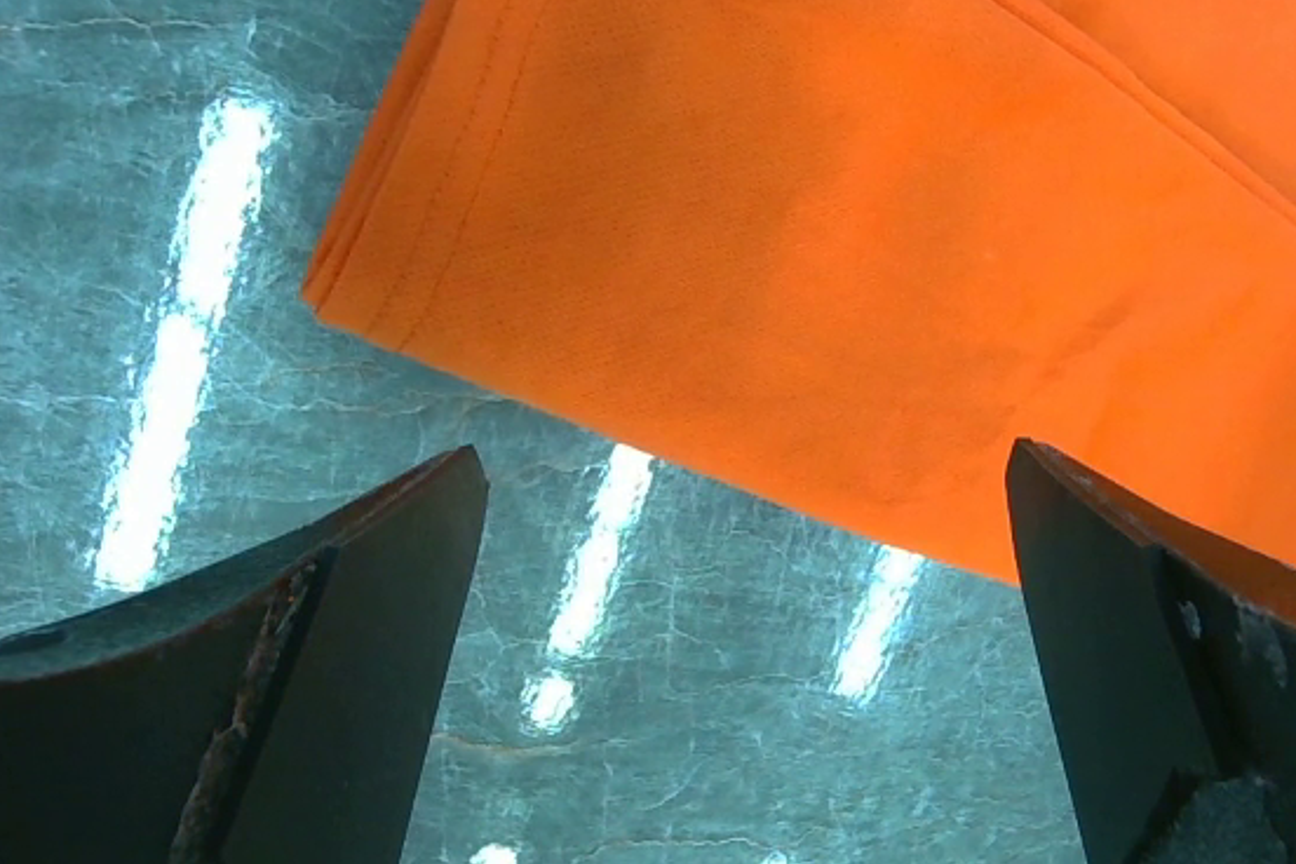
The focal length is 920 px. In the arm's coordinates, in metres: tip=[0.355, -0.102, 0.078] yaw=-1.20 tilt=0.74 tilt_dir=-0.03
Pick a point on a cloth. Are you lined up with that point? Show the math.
Cloth: at (837, 142)
Going straight down, the gripper lands at: (653, 384)
Error right in the picture ≈ 0.043 m
Error up in the picture ≈ 0.053 m
Picture right, in the arm's axes = (cos(yaw), sin(yaw)) = (cos(-1.20), sin(-1.20)) = (0.362, -0.932)
Picture up, in the arm's axes = (-sin(yaw), cos(yaw)) = (0.932, 0.362)
Move = error right × picture right + error up × picture up = 0.043 × (0.362, -0.932) + 0.053 × (0.932, 0.362) = (0.065, -0.021) m
Goal = tip + move = (0.355, -0.102) + (0.065, -0.021) = (0.420, -0.123) m
Distance to move = √(0.065² + (-0.021)²) = 0.068 m
Lined up (within 0.02 m)? 0.068 ≥ 0.02, so no
